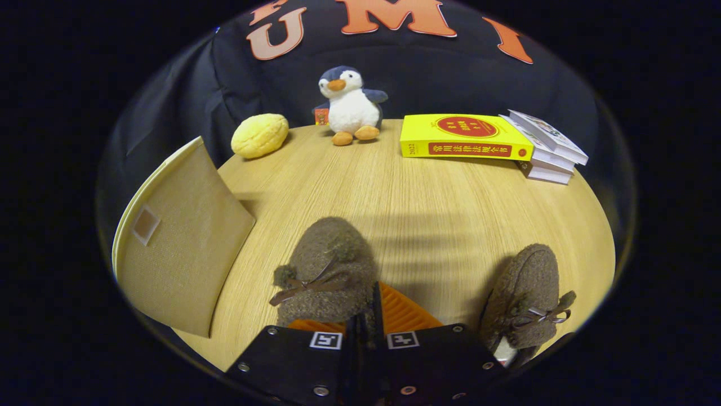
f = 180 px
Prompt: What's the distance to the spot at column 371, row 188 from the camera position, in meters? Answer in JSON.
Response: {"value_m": 0.287}

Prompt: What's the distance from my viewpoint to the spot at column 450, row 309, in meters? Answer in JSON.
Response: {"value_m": 0.149}

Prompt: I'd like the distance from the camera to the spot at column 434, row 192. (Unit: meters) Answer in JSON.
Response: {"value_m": 0.263}

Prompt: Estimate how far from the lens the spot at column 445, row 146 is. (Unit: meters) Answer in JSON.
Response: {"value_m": 0.296}

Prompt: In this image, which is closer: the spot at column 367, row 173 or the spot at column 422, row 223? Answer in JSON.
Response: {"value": "spot at column 422, row 223"}

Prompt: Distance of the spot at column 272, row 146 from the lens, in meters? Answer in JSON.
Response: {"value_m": 0.420}

